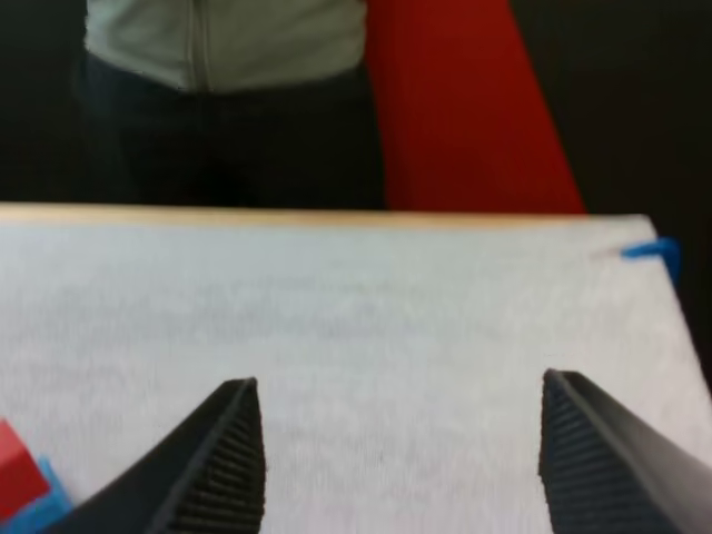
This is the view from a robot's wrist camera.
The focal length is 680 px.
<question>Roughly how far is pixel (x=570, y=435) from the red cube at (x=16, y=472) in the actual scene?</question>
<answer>38.5 centimetres.</answer>
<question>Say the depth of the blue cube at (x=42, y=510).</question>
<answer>41.5 centimetres.</answer>
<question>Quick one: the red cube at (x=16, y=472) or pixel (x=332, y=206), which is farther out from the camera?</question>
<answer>Pixel (x=332, y=206).</answer>
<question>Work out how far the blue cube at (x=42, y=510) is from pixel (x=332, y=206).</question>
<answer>54.0 centimetres.</answer>
